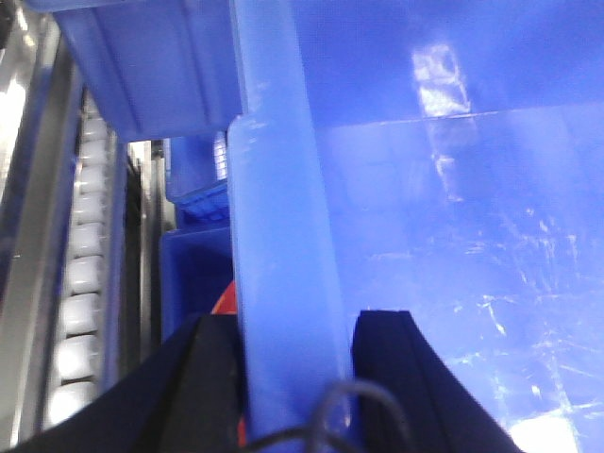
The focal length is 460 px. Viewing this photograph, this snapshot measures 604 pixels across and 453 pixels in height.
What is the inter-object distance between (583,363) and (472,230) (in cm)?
9.5

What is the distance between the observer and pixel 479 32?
279 mm

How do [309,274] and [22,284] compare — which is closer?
[309,274]

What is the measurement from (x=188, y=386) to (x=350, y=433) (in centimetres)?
3.3

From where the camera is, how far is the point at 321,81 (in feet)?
0.93

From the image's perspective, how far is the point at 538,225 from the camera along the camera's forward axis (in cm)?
29.8

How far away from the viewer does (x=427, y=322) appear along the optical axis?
0.27 metres

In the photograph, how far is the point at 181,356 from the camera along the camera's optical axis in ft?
0.30

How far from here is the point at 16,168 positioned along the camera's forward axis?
51.5 centimetres

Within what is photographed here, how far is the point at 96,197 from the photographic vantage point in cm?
49.5

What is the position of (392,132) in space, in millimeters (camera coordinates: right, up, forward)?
(71, 52, 322)

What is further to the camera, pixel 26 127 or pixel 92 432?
pixel 26 127

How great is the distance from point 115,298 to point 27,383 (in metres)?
0.10

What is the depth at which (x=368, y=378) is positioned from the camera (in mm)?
88

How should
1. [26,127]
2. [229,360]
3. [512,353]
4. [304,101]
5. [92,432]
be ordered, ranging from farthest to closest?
[26,127]
[512,353]
[304,101]
[229,360]
[92,432]

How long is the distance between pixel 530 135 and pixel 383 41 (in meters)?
0.14

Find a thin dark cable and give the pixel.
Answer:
(321, 415)

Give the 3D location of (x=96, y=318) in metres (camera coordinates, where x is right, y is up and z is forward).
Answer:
(-0.172, -0.099, 0.420)
